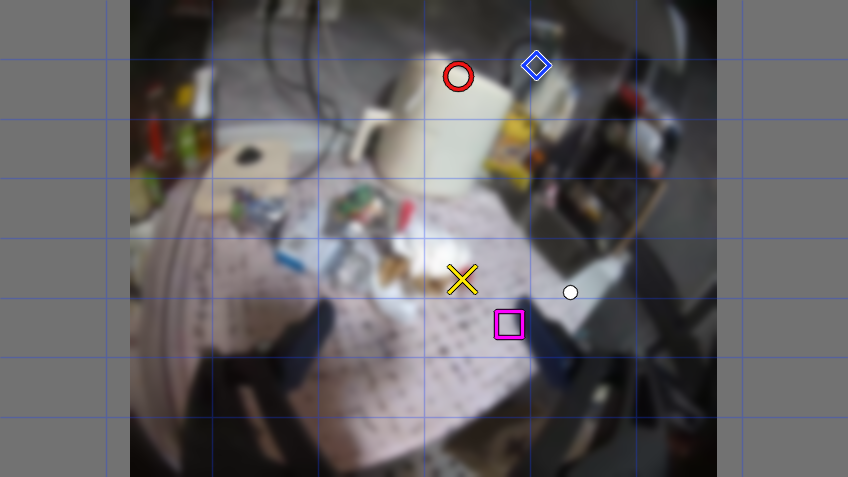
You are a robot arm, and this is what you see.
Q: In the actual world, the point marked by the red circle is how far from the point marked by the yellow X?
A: The straight-line distance between the point marked by the red circle and the point marked by the yellow X is 29.6cm.
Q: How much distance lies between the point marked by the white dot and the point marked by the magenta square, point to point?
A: Going straight from the point marked by the white dot to the point marked by the magenta square covers 20.2cm.
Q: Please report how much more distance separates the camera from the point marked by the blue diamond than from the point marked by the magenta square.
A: The distance from the camera to the point marked by the blue diamond exceeds that to the point marked by the magenta square by 23.3cm.
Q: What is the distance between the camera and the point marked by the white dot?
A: The distance from the camera to the point marked by the white dot is 37.8cm.
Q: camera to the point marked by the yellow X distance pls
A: Along the camera's viewing axis, the point marked by the yellow X is 28.4cm out.
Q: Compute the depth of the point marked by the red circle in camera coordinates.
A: From the viewpoint of this photo, the point marked by the red circle is 27.4cm away.
